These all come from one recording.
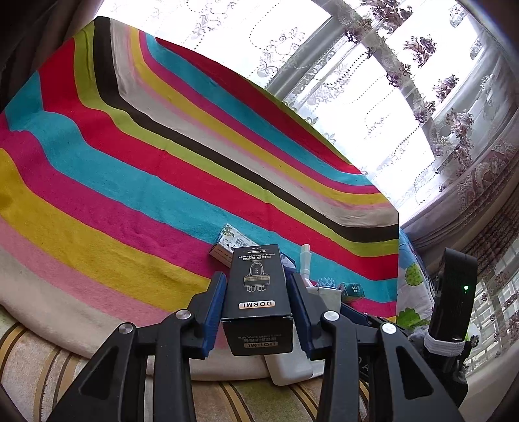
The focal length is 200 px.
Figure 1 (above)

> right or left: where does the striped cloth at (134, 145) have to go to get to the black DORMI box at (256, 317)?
Right
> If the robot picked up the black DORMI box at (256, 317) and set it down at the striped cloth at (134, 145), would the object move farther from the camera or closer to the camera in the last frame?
Farther
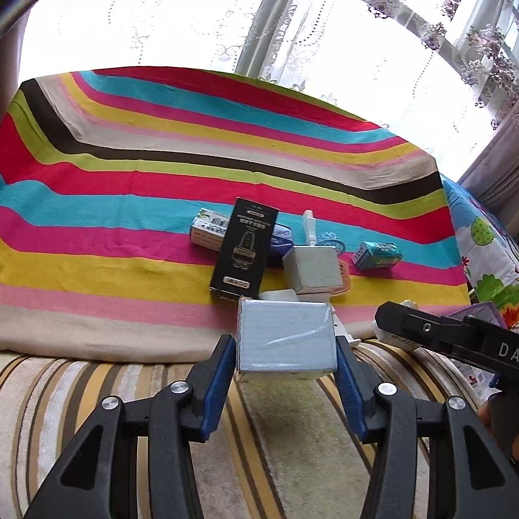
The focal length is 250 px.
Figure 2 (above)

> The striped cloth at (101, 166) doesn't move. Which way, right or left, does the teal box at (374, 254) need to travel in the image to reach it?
Left
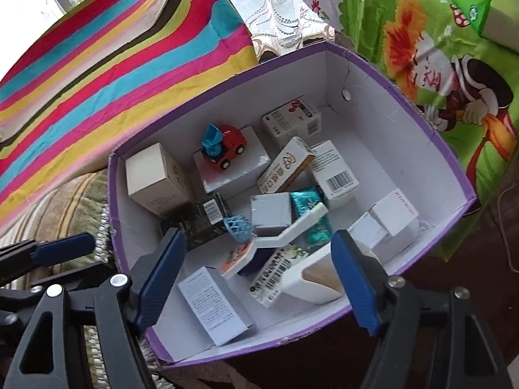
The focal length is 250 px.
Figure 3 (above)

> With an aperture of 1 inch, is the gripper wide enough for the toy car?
No
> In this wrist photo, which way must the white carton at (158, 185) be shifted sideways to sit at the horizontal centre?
Right
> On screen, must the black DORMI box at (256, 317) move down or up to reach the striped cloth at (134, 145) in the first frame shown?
Up
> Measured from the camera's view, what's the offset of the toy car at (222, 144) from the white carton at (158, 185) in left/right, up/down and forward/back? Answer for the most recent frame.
Right: 2.4 inches, up: 1.8 inches, forward: 1.7 inches
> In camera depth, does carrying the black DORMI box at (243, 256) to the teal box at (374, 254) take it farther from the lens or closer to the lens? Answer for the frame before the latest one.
Farther
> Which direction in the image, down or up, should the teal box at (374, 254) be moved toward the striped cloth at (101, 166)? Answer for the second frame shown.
Up
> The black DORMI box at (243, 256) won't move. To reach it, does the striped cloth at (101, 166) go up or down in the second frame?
Down
